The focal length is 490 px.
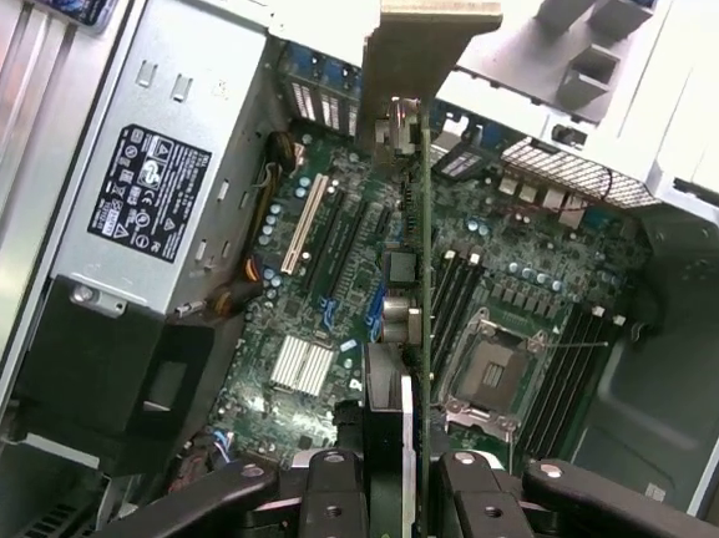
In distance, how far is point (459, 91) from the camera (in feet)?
0.87

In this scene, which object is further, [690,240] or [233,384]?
[233,384]

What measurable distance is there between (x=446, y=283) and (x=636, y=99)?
0.24 meters

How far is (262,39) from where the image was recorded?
267 mm

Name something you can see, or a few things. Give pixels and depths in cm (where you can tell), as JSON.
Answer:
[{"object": "gpu", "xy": [405, 321]}, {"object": "power supply", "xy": [150, 196], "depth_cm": 26.7}, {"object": "motherboard", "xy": [511, 297], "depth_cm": 41.8}]

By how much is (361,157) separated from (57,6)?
0.944 feet

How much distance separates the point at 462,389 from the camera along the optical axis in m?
0.42

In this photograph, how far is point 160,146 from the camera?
0.873 feet

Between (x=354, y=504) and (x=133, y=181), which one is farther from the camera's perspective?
(x=133, y=181)

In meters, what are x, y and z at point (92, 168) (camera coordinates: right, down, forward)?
(-0.145, -0.054, 0.265)

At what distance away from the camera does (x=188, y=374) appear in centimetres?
29.4

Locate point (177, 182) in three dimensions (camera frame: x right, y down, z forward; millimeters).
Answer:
(-99, -47, 268)

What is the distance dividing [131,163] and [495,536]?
10.17 inches

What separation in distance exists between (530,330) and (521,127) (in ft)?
0.69

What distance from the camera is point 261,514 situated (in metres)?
0.09

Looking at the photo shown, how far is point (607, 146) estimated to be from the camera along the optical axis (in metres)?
0.27

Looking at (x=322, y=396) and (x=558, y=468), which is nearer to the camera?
(x=558, y=468)

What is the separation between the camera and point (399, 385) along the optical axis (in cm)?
12.4
